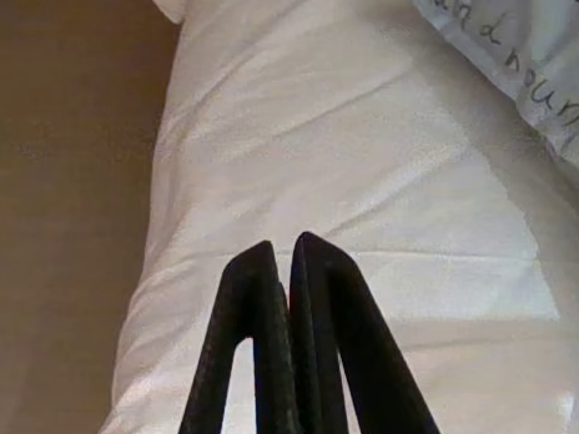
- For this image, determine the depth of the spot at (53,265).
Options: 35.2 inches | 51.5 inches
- 51.5 inches
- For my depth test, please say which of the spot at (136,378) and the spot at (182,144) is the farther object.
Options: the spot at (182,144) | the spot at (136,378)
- the spot at (182,144)
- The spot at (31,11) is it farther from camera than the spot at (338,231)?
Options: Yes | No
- Yes
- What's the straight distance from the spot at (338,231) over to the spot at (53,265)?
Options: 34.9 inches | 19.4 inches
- 34.9 inches
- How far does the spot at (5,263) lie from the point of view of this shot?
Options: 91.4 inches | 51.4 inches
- 51.4 inches
